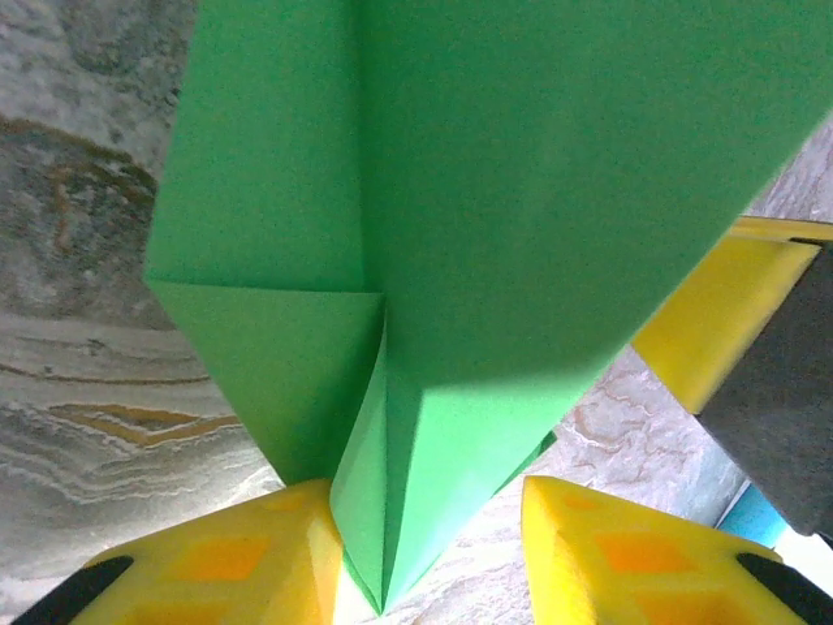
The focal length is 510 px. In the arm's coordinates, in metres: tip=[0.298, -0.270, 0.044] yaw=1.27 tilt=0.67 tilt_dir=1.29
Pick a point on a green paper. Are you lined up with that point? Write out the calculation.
Green paper: pixel (432, 205)
Spot straight below the gripper: (430, 505)
Offset right in the image ≈ 0.000 m
Offset up in the image ≈ 0.055 m
Image right, in the arm's axes = (cos(yaw), sin(yaw)) = (cos(1.27), sin(1.27)) = (0.296, 0.955)
Image up, in the arm's axes = (-sin(yaw), cos(yaw)) = (-0.955, 0.296)
Move = offset right × image right + offset up × image up = 0.000 × (0.296, 0.955) + 0.055 × (-0.955, 0.296) = (-0.053, 0.016) m
Target = tip + move = (0.298, -0.270) + (-0.053, 0.016) = (0.245, -0.254) m
Distance to move = √((-0.053)² + 0.016²) = 0.055 m
Lined up (within 0.02 m)? 0.055 ≥ 0.02, so no
